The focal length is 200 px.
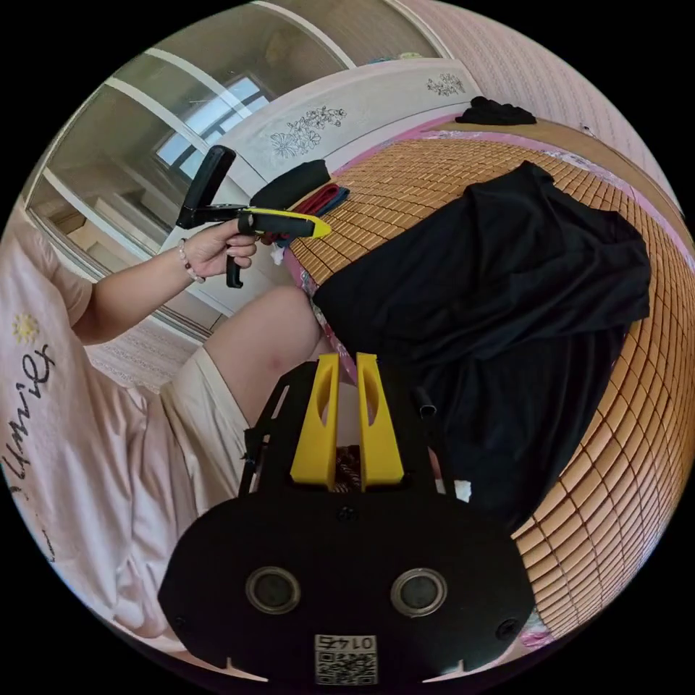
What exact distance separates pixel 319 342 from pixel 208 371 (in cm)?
24.4

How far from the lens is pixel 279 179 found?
1.551ft

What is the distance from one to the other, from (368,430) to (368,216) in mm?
500

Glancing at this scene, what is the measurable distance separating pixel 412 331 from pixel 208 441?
1.052 feet

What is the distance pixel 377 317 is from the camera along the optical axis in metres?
0.299

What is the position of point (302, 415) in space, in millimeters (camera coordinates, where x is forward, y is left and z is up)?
(78, 19, -24)

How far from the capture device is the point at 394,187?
0.436 meters

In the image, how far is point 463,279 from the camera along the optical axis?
248 mm

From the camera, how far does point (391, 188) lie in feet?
1.444

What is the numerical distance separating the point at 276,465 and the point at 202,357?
1.026 ft

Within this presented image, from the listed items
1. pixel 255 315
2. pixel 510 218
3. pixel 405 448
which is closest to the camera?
pixel 405 448

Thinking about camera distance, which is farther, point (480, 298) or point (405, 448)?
point (480, 298)

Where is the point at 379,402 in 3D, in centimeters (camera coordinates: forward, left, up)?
(8.4, -1.3, -2.0)

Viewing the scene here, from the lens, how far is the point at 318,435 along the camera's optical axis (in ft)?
0.234

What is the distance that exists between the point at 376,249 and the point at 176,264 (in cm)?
32.8

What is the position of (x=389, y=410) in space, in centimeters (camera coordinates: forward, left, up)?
(8.1, -1.6, -2.3)

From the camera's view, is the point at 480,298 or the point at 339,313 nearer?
the point at 480,298

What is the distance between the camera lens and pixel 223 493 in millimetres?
199

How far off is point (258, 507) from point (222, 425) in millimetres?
267

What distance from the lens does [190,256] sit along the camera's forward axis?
0.701 ft

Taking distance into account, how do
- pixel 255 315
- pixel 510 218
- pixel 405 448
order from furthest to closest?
pixel 255 315 → pixel 510 218 → pixel 405 448

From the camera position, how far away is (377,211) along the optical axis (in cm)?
40.9
